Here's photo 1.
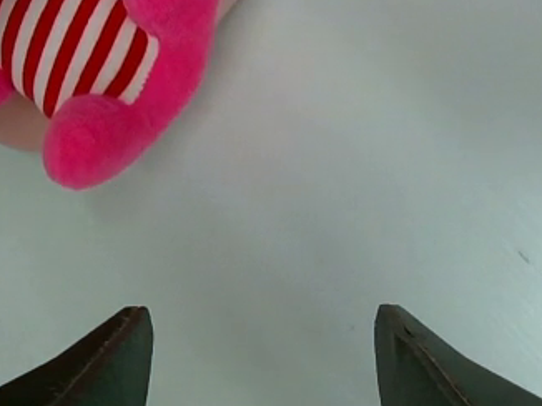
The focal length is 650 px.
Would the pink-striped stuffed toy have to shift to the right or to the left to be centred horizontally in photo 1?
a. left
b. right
b
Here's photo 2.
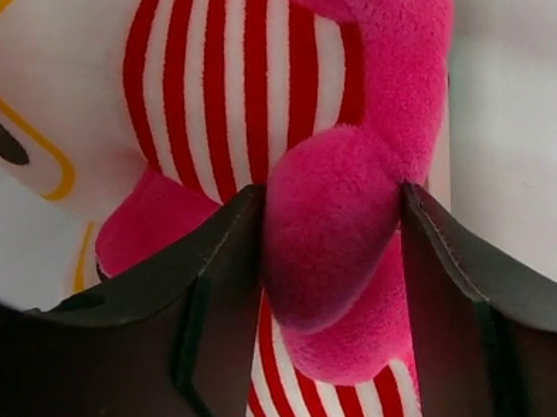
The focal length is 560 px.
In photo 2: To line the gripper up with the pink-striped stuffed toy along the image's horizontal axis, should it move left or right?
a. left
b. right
a
